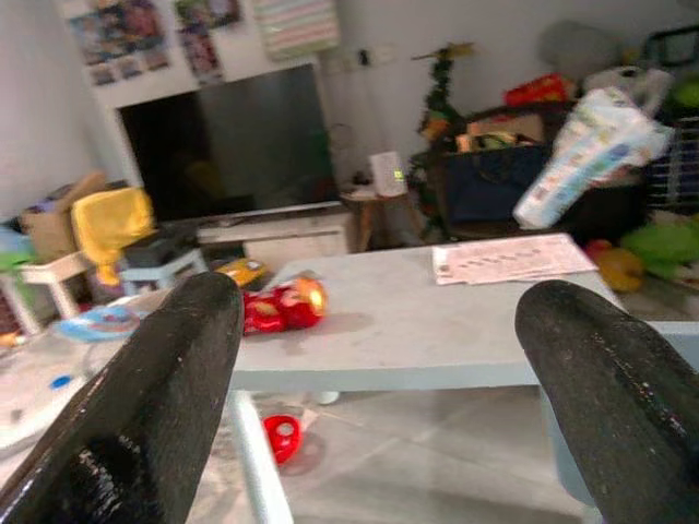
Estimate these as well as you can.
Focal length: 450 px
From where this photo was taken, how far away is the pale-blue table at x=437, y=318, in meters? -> 0.836
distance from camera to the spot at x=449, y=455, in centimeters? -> 111.2
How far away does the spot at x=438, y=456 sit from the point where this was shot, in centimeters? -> 111.5
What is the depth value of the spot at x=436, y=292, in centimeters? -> 92.5
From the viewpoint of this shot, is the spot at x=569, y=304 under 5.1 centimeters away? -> No
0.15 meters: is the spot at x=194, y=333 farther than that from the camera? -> No
